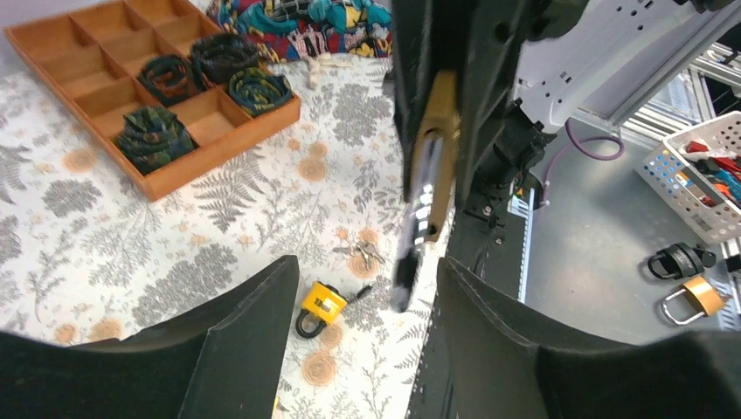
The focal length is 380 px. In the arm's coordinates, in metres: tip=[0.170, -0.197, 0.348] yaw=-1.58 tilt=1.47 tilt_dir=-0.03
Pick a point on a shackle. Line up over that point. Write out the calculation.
Shackle: pixel (411, 261)
Going straight down, the gripper lands at: (309, 392)
Gap right in the picture ≈ 0.009 m
Gap up in the picture ≈ -0.014 m (measured in the arm's xy plane; from this camera angle, the point appears above the landing spot)
Picture right, in the arm's axes = (cos(yaw), sin(yaw)) = (cos(-1.58), sin(-1.58)) = (-0.009, -1.000)
Picture up, in the arm's axes = (-sin(yaw), cos(yaw)) = (1.000, -0.009)
Move = gap right * picture right + gap up * picture up = 0.009 * (-0.009, -1.000) + (-0.014) * (1.000, -0.009) = (-0.014, -0.009) m
Goal = tip + move = (0.170, -0.197) + (-0.014, -0.009) = (0.156, -0.206) m
Distance to move = sqrt((-0.014)^2 + (-0.009)^2) = 0.017 m
Lined up before moving (within 0.02 m)? 0.017 < 0.02, so yes
